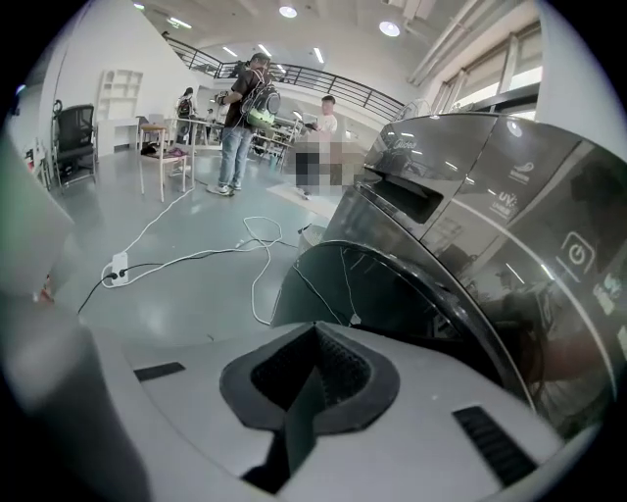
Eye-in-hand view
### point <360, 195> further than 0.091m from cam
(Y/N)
Y

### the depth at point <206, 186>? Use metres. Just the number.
1.524

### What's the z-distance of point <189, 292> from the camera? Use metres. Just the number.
0.610

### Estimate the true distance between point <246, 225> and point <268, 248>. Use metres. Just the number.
0.343

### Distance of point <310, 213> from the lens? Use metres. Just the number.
2.107

